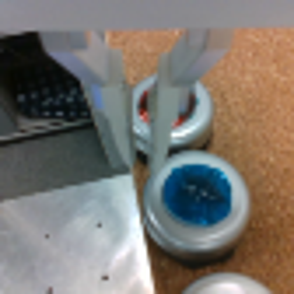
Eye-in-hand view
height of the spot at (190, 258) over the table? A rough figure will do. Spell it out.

One inch

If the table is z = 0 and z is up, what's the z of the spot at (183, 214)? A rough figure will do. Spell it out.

Two inches

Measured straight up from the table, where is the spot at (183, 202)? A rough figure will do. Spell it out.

Two inches

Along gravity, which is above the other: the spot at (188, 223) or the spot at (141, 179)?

The spot at (188, 223)

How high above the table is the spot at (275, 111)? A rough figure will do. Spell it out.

Zero inches

